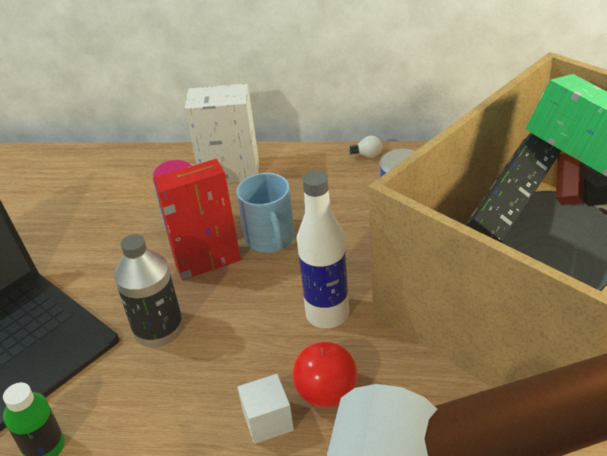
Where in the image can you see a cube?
(265, 408)

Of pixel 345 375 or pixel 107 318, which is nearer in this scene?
pixel 345 375

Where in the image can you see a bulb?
(367, 147)

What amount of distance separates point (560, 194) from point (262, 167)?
0.53m

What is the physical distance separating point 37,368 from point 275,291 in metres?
0.33

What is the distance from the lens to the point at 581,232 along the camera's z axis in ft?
3.44

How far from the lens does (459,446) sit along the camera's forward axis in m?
0.55

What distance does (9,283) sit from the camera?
1136mm

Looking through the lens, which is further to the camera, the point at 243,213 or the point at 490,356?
the point at 243,213

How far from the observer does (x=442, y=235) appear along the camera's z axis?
34.16 inches

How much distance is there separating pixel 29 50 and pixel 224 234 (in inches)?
22.06

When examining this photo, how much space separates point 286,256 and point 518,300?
1.373 feet

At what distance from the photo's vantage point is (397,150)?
1.14 metres

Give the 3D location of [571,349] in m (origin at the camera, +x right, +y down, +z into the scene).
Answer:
(0.281, 0.128, 0.815)

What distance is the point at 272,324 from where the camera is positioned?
1.06m

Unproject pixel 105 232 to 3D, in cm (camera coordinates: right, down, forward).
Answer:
(-31.5, 0.7, 124.2)

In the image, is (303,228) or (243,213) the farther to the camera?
(243,213)

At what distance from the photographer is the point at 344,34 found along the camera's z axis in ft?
4.25

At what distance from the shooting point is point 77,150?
143.0 cm
